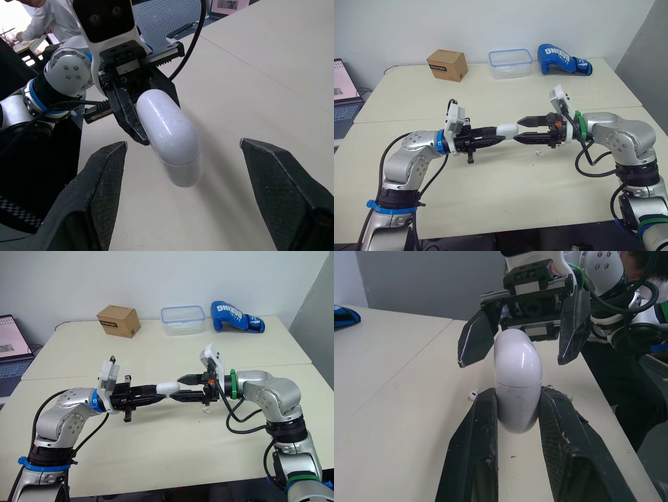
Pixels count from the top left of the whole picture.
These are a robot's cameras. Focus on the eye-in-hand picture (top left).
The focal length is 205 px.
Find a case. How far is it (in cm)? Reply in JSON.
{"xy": [170, 136], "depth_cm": 8.8}
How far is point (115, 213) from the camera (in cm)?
7.7
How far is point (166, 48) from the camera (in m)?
0.179
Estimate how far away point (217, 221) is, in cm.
21.9
